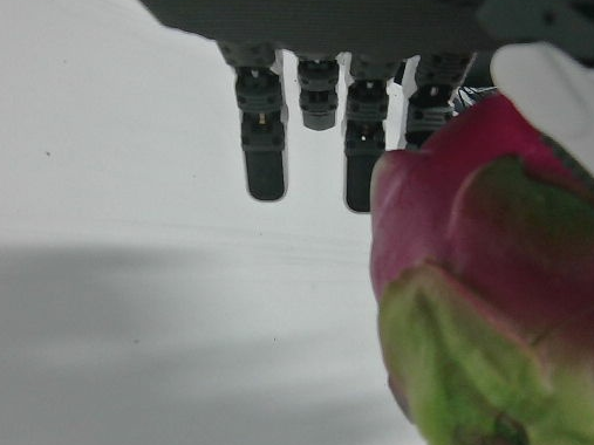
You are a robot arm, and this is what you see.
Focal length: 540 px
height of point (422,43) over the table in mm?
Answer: 234 mm
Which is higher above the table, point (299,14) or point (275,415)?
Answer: Point (299,14)
